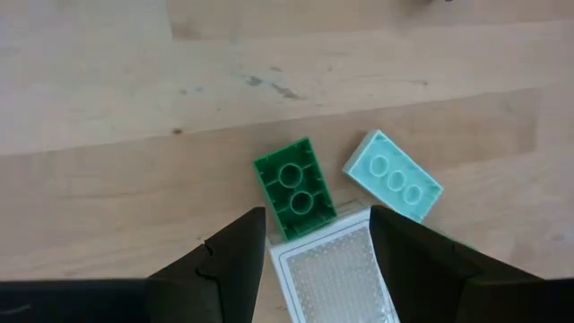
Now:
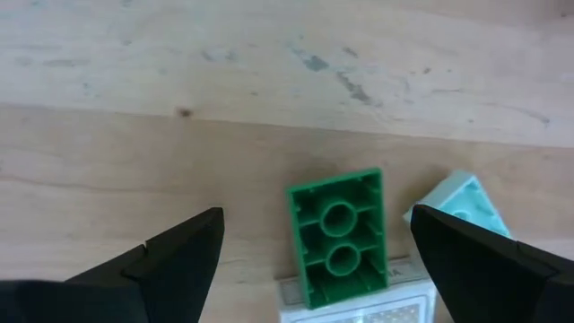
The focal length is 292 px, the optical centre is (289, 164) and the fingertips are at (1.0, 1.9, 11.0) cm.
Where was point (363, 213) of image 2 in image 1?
[307, 169]
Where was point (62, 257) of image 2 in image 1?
[117, 245]
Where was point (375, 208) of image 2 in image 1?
[313, 164]
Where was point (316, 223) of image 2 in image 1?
[277, 182]
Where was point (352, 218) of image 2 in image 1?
[300, 173]
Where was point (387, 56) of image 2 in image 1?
[301, 66]
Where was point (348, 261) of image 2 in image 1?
[306, 204]
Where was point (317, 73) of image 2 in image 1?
[256, 87]
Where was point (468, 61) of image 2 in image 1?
[358, 57]
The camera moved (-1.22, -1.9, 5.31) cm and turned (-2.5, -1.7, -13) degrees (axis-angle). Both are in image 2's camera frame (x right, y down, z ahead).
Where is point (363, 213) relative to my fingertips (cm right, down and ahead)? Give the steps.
In image 1: (307, 169)
Lens distortion: small
Without the rotation = (307, 169) rotated by (2.5, 1.7, 13) degrees = (315, 161)
Parallax in y = 161 - 213 = -52 px
Pixels from centre = 161 - 164 = -3 px
Depth = (focal length * move down - pixels from centre * move ahead) / parallax = (292 * (-1.9) - (-3) * 5.31) / (-52) = (-554.8 - (-15.93)) / (-52) = -538.87 / (-52) = 10.4 cm
Right of the camera = (x - centre x) * depth / focal length = (363 - 289) * 10.4 / 292 = 2.6 cm
Down from the camera = (y - centre y) * depth / focal length = (213 - 164) * 10.4 / 292 = 1.7 cm
From the fingertips = (right, down, depth) - fingertips = (2.6, 1.7, 10.4) - (1.0, 1.9, 11.0) = (1.6, -0.2, -0.6) cm
Would closing now pinch that exact spot? yes
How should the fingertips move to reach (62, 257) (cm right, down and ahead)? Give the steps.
In image 1: (117, 245)
Lens distortion: small
Without the rotation = (117, 245) rotated by (2.5, 1.7, 13) degrees = (118, 192)
Parallax in y = 192 - 257 = -65 px
Pixels from centre = 192 - 164 = 28 px
Depth = (focal length * move down - pixels from centre * move ahead) / parallax = (292 * (-1.9) - 28 * 5.31) / (-65) = (-554.8 - 148.68) / (-65) = -703.48 / (-65) = 10.8 cm
Right of the camera = (x - centre x) * depth / focal length = (62 - 289) * 10.8 / 292 = -8.4 cm
Down from the camera = (y - centre y) * depth / focal length = (257 - 164) * 10.8 / 292 = 3.4 cm
From the fingertips = (right, down, depth) - fingertips = (-8.4, 3.4, 10.8) - (1.0, 1.9, 11.0) = (-9.4, 1.5, -0.2) cm
Would closing now pinch that exact spot? no
